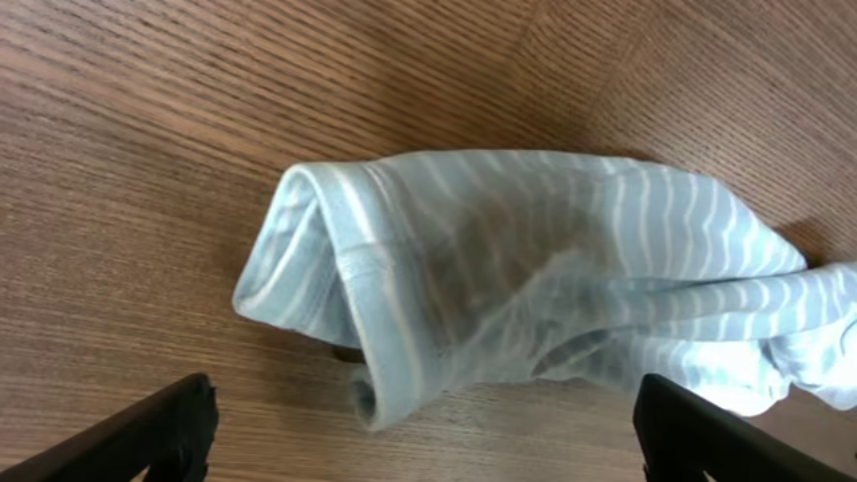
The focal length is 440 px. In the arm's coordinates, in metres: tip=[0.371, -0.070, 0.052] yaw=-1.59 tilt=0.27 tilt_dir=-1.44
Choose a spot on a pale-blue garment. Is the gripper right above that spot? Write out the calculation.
Pale-blue garment: pixel (492, 265)
Where the gripper would land: (388, 294)
Error right in the picture ≈ 0.038 m
Error up in the picture ≈ 0.000 m
Picture right, in the arm's axes = (cos(yaw), sin(yaw)) = (cos(-1.59), sin(-1.59)) = (-0.019, -1.000)
Picture up, in the arm's axes = (-sin(yaw), cos(yaw)) = (1.000, -0.019)
Move = error right × picture right + error up × picture up = 0.038 × (-0.019, -1.000) + 0.000 × (1.000, -0.019) = (-0.001, -0.038) m
Goal = tip + move = (0.371, -0.070) + (-0.001, -0.038) = (0.370, -0.108) m
Distance to move = √((-0.001)² + (-0.038)²) = 0.038 m
Lined up (within 0.02 m)? 0.038 ≥ 0.02, so no
